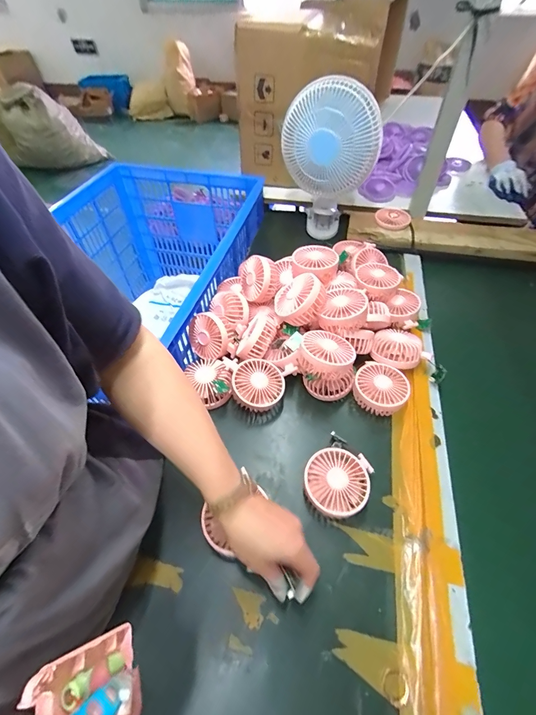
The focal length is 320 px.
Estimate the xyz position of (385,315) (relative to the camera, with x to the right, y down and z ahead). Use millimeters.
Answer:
(213, -76, 576)

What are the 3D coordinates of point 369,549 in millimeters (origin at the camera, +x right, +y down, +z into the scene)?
(133, 252, 417)

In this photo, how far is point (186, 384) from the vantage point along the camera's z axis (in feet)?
1.138

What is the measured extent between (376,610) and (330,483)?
0.484ft

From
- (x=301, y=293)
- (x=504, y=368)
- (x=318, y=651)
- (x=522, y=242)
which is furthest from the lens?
(x=504, y=368)

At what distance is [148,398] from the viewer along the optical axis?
31.9 cm

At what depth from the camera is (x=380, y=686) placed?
339mm

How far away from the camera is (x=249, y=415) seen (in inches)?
21.31

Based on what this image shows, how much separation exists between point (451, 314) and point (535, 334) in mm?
187

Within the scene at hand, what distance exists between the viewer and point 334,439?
51.4cm

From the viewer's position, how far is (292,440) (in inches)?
20.46

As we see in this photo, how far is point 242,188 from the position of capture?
88.1cm

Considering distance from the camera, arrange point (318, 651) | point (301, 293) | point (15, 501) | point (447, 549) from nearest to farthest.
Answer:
point (15, 501)
point (318, 651)
point (447, 549)
point (301, 293)

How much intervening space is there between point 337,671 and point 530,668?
3.628 feet

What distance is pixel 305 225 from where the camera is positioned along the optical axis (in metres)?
0.894

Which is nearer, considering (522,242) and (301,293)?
(301,293)

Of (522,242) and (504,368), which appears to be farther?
(504,368)

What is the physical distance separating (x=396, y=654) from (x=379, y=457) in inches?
8.93

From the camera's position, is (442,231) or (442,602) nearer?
(442,602)

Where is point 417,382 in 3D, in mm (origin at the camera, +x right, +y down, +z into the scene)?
(262, 43, 558)

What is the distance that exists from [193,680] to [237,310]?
51.3 cm

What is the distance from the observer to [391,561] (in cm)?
40.7

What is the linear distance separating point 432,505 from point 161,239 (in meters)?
1.055
